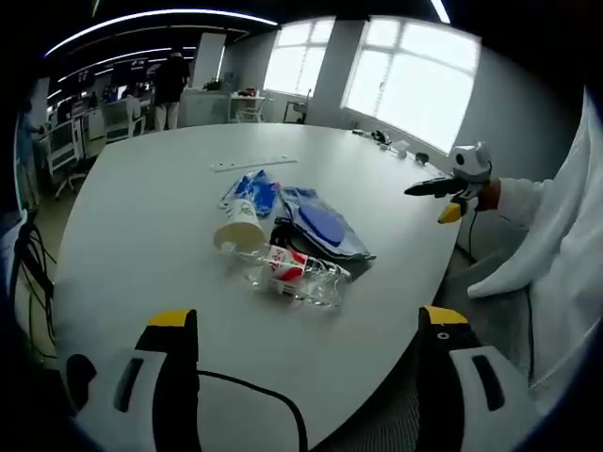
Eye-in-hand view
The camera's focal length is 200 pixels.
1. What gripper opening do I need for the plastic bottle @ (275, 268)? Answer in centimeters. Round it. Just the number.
6
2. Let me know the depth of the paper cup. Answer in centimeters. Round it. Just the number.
26
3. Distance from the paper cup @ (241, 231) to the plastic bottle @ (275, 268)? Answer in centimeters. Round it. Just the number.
7
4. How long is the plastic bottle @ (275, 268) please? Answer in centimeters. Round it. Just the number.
16
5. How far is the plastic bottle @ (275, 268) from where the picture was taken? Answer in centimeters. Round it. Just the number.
23
